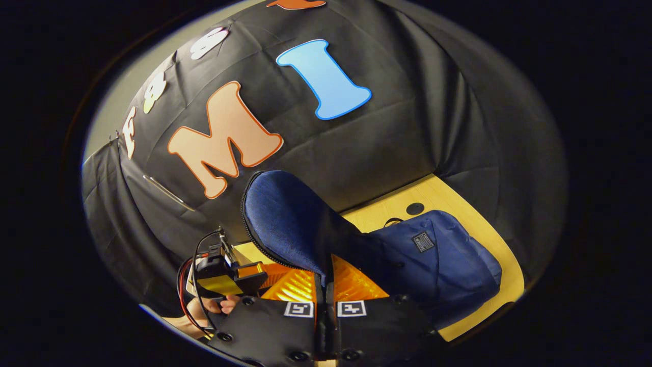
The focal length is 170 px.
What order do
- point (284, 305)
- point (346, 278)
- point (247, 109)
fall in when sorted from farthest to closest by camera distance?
point (247, 109)
point (346, 278)
point (284, 305)

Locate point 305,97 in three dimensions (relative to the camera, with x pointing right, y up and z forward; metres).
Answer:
(-0.046, 0.239, 0.323)

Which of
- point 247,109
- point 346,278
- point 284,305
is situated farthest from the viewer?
point 247,109

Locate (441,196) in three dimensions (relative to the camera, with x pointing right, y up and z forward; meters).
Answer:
(0.311, -0.026, 0.357)

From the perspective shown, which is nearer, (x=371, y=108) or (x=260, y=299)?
(x=260, y=299)

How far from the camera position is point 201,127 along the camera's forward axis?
340 mm

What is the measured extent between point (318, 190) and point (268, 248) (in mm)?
365

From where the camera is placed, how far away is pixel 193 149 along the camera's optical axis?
1.217ft

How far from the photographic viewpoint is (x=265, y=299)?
0.205ft

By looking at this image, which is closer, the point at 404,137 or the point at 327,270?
the point at 327,270

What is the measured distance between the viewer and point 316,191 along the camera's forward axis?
0.467 metres

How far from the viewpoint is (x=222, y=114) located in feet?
1.083

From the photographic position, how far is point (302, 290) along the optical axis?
0.082 m

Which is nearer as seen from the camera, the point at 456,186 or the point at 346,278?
the point at 346,278

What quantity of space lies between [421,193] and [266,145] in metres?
0.451

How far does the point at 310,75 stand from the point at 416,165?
402mm

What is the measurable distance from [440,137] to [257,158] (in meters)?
0.523

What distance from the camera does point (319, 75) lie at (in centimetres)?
29.4

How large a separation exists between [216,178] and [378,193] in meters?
0.509

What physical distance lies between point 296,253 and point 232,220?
56.8cm

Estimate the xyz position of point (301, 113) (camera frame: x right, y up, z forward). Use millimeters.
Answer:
(-57, 197, 345)

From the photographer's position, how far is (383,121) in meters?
0.356

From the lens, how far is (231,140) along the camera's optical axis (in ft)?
1.211
